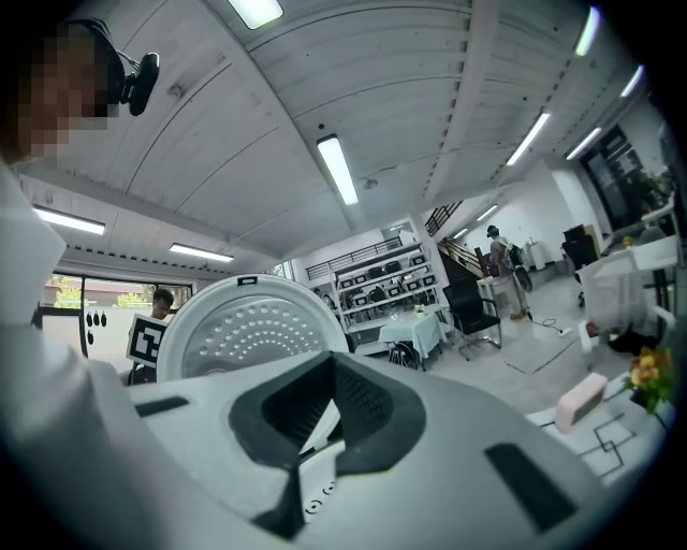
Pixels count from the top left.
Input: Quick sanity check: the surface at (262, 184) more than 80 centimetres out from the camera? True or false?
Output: true
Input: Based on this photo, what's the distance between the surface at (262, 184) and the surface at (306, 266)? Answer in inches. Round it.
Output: roughly 116 inches
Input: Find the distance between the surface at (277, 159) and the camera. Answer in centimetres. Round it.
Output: roughly 154 centimetres
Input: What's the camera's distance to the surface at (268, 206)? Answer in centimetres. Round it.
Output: roughly 228 centimetres
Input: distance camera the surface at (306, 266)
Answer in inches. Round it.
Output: roughly 181 inches
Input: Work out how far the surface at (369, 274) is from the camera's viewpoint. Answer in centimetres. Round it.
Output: roughly 306 centimetres
